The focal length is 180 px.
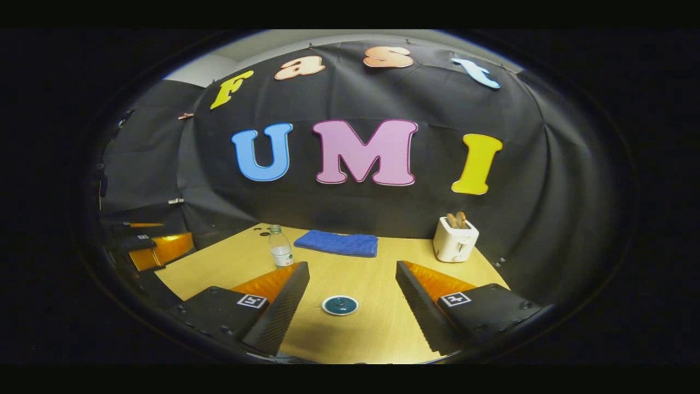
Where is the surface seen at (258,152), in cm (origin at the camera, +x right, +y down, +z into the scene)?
(-42.8, -25.9, 70.5)

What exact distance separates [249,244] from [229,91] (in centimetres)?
97.0

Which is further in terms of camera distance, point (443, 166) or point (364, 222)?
point (364, 222)

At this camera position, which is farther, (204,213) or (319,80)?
(204,213)

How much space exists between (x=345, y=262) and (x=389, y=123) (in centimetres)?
62.1

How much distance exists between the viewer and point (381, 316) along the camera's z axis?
35.7 cm

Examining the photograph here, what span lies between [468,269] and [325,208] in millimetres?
676

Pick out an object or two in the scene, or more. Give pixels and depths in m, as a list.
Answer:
- white toaster [455, 240]: 0.529 m
- teacup [339, 305]: 0.382 m
- wooden table [383, 323]: 0.332 m

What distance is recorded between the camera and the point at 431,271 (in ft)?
0.387

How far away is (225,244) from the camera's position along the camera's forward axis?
699 mm

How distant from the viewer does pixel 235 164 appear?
75.3cm

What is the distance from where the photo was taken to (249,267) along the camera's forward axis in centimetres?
54.7

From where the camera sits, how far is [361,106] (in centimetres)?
58.3

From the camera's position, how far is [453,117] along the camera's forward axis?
20.65 inches

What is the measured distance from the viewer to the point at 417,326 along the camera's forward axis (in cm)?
30.3

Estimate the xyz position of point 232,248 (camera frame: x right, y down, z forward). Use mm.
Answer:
(-564, 252, 670)

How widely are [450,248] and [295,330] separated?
0.579m
